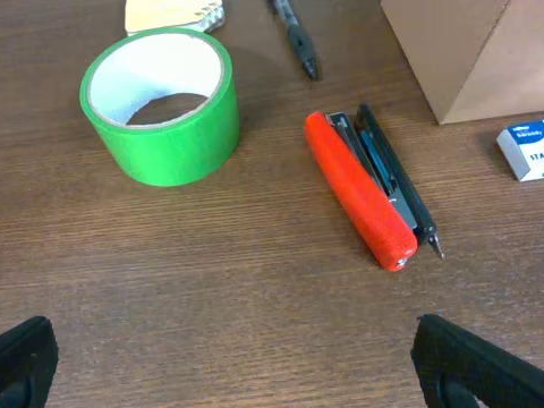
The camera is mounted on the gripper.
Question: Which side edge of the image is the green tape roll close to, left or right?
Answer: left

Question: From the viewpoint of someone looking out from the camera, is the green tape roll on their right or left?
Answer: left

